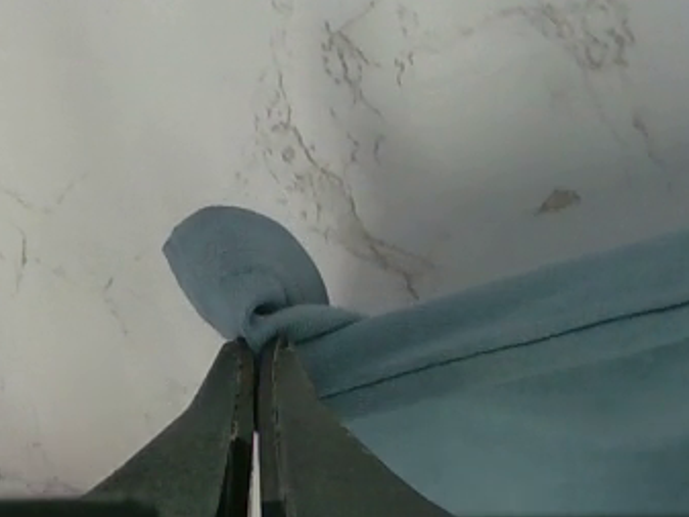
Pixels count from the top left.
[request] The point at <620, 385> or the point at <182, 164>, which one's closer?
[reply] Of the point at <182, 164> and the point at <620, 385>, the camera is closer to the point at <620, 385>.
[request] Quick check: how far is the point at <557, 113> from the point at <182, 164>?
[reply] The segment joining the point at <557, 113> and the point at <182, 164> has a length of 11.4 cm.
[request] Report the depth value at the point at <461, 356>.
[reply] The range from the camera to the point at <461, 356> is 19.6 cm.
[request] Check the photo: how much farther is the point at <138, 29> than the point at <557, 113>?
[reply] With the point at <557, 113> set to zero depth, the point at <138, 29> sits at 4.0 cm.
[request] Does the point at <450, 54> sit beyond the 14 cm mark from the camera?
[reply] yes
[request] Checking: how far is the point at <448, 250> from my camera right now?
[reply] The photo places the point at <448, 250> at a depth of 22.7 cm.
